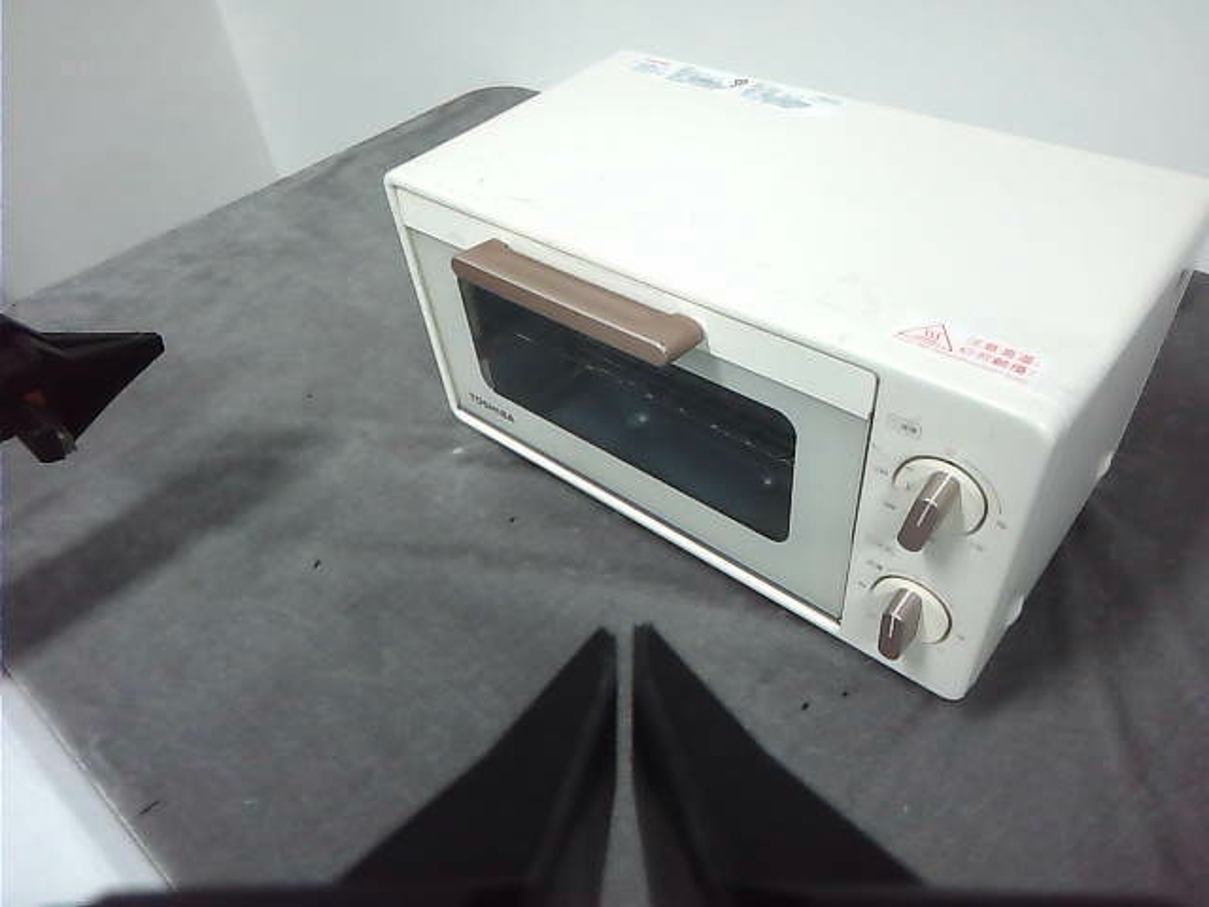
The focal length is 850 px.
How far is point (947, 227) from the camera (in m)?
0.376
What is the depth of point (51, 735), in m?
0.454
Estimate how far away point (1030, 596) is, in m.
0.472
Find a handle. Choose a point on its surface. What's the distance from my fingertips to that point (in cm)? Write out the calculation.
Where the fingertips would meet: at (626, 655), depth ≈ 12.3 cm
Handle: at (635, 329), depth ≈ 36.4 cm
Ahead = object depth - fingertip depth = 36.4 - 12.3 = 24.1 cm
Right of the fingertips ≈ 0.6 cm
Down from the fingertips ≈ -8.2 cm
Straight-line distance = √(ahead² + right² + down²) = √(24.1² + 0.6² + (-8.2)²) = 25.5 cm
